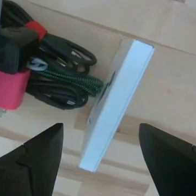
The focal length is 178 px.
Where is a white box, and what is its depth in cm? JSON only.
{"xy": [117, 103], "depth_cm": 13.3}
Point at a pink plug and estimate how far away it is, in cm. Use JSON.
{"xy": [6, 89], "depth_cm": 16.3}
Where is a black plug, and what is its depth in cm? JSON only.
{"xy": [8, 40], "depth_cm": 13.7}
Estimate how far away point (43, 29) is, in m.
0.18
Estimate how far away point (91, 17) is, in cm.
19.2
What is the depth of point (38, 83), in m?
0.20
